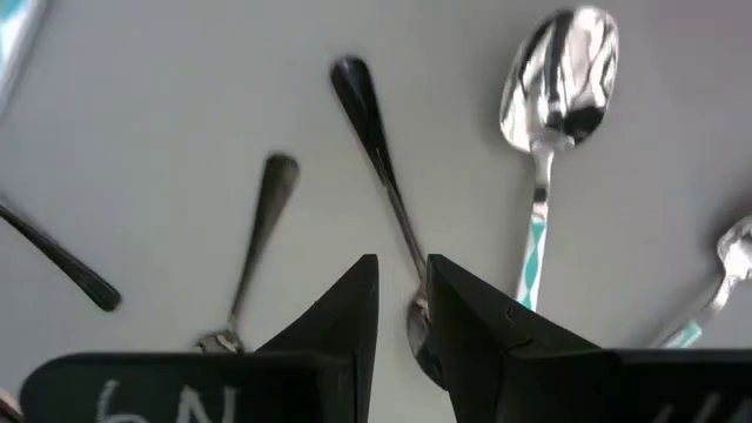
Query: If this photo were flipped left-to-right, would the teal-handled spoon @ (552, 118) appear to the left or right of the dark spoon @ (378, 153)? Return JSON.
Result: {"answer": "left"}
Query: A mislabeled point sits on the teal-handled spoon @ (552, 118) although it was supposed to mark the dark spoon @ (378, 153). Is the mistake an offset to the right or left? Return JSON.
Result: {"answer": "right"}
